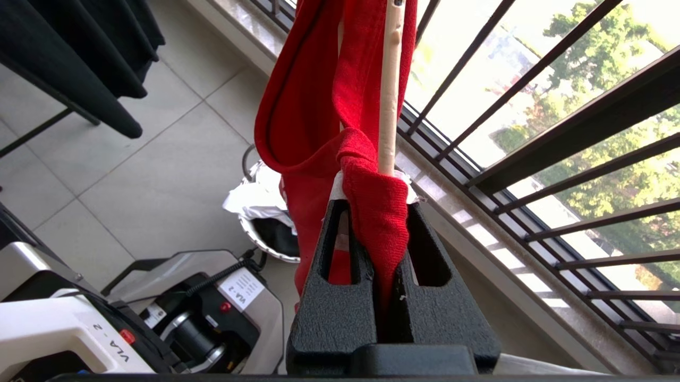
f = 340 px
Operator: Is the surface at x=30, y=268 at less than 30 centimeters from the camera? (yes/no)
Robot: No.
